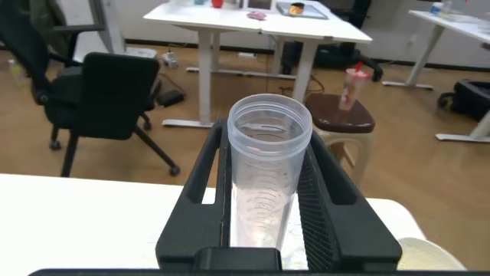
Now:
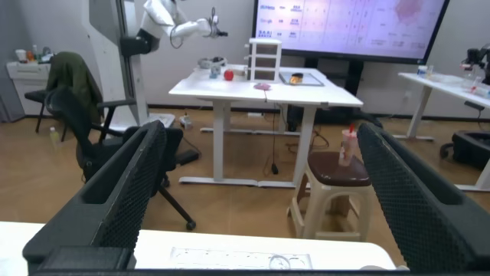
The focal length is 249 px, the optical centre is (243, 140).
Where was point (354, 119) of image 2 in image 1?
[353, 63]
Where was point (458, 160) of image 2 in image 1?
[457, 110]
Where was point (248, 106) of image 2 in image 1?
[239, 45]
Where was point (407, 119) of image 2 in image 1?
[408, 66]
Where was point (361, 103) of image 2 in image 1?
[369, 40]
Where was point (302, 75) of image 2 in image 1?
[302, 5]
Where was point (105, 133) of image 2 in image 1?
[69, 64]
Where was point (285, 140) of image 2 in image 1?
[279, 83]
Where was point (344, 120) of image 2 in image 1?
[343, 64]
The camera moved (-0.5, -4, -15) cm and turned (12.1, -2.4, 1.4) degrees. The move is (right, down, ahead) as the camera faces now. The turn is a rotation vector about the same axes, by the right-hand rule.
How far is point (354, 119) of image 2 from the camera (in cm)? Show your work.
Match in image 1: (353, 63)
Lens distortion: small
Without the rotation = (353, 63) rotated by (-12.1, 2.4, -1.4) degrees = (359, 114)
Shift in x = 359 - 354 = 5 px, too small to triangulate
Depth ≈ 307.4 cm
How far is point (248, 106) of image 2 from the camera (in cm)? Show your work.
Match in image 1: (239, 45)
Lens distortion: small
Without the rotation = (239, 45) rotated by (-12.1, 2.4, -1.4) degrees = (248, 102)
Shift in y = 102 - 106 = -4 px, too small to triangulate
Depth ≈ 336.2 cm
